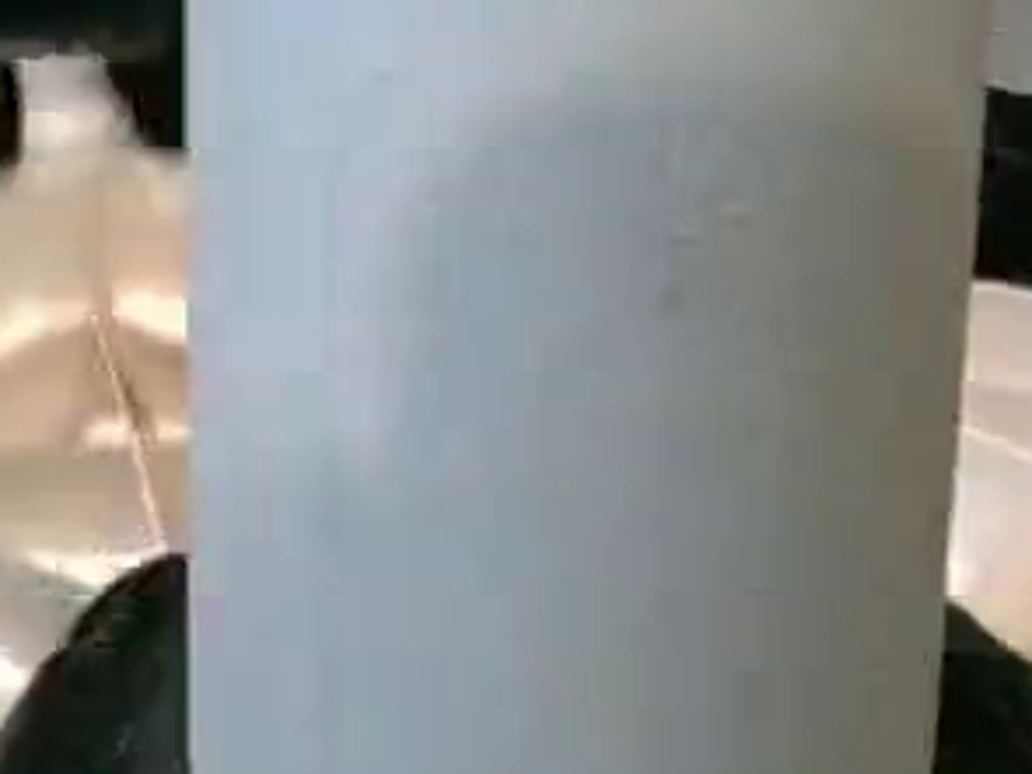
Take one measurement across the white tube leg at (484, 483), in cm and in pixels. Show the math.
Physical size: about 3.9 cm
Opposite edges: (197, 483), (946, 483)
Apparent size = 946 - 197 = 749 px
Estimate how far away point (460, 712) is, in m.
0.065
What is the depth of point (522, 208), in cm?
6.2
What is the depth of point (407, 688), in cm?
6.6
